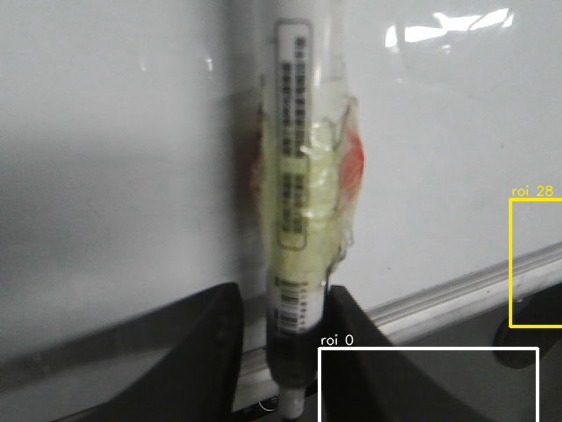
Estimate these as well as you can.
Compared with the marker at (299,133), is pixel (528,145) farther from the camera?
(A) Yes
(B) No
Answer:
A
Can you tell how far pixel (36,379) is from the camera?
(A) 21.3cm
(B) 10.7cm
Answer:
B
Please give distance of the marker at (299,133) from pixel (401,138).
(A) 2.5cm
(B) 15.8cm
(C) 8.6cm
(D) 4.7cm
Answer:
D
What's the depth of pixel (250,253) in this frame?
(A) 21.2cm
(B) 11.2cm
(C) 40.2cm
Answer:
B
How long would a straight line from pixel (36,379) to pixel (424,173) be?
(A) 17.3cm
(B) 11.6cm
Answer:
B
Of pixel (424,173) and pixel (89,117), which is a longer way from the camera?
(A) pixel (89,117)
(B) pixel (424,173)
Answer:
B
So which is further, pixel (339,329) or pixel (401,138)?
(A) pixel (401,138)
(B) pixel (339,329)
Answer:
A
